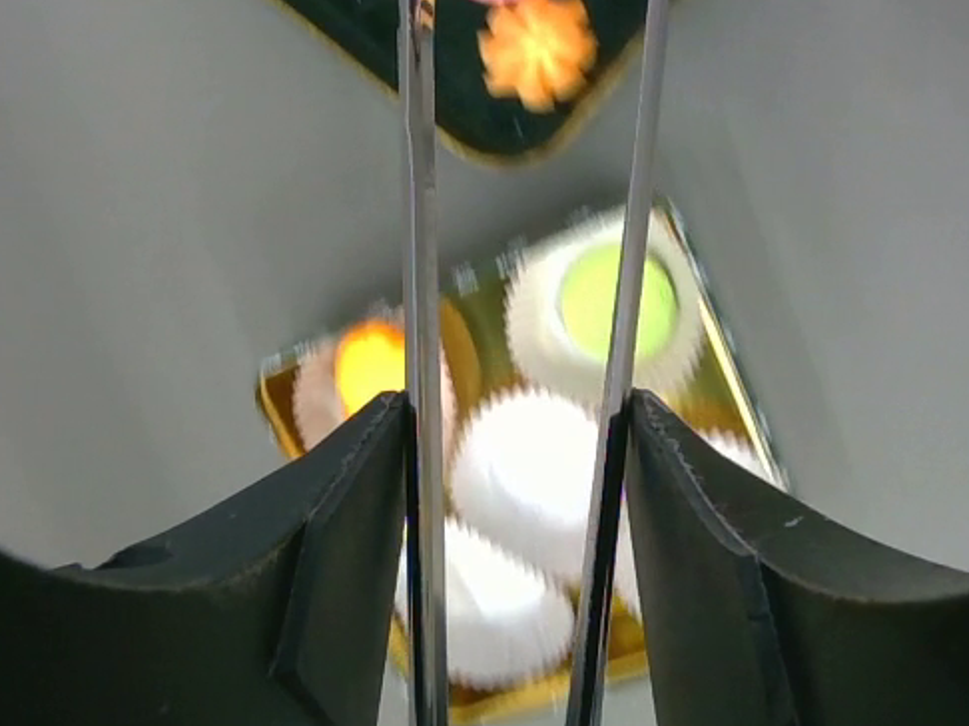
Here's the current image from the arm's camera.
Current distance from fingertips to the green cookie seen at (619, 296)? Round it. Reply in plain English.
The distance from the fingertips to the green cookie seen at (619, 296) is 15 cm.
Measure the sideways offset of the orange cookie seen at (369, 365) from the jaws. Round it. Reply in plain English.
The left/right gap between the gripper fingers and the orange cookie seen at (369, 365) measures 6 cm to the left.
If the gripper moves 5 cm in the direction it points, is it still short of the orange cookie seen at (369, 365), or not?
yes
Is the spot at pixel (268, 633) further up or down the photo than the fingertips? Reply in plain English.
In the photo, the spot at pixel (268, 633) appears further down.
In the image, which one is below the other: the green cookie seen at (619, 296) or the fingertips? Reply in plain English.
The fingertips appear below the green cookie seen at (619, 296) in the image.
